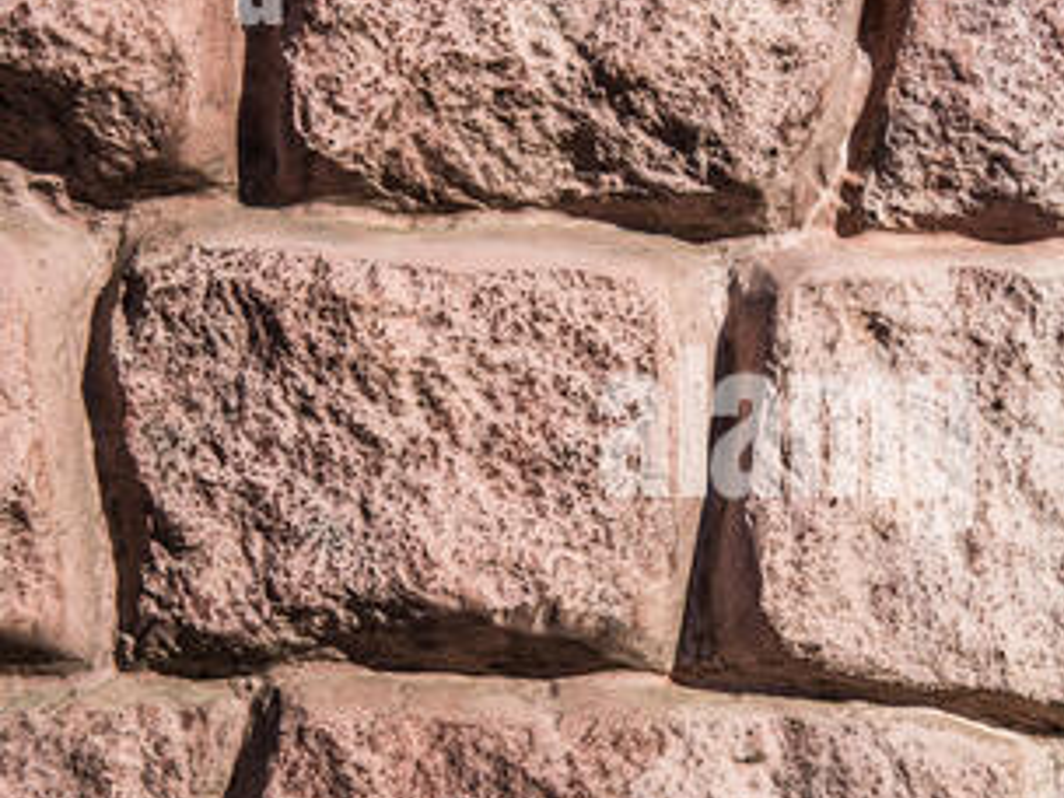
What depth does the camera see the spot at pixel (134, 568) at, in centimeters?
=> I'd estimate 179.6 cm.
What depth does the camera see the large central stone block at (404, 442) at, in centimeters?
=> I'd estimate 177.3 cm.
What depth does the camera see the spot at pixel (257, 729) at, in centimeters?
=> I'd estimate 179.8 cm.
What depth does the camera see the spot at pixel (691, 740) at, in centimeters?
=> I'd estimate 179.0 cm.
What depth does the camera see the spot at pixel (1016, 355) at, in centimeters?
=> I'd estimate 180.1 cm.
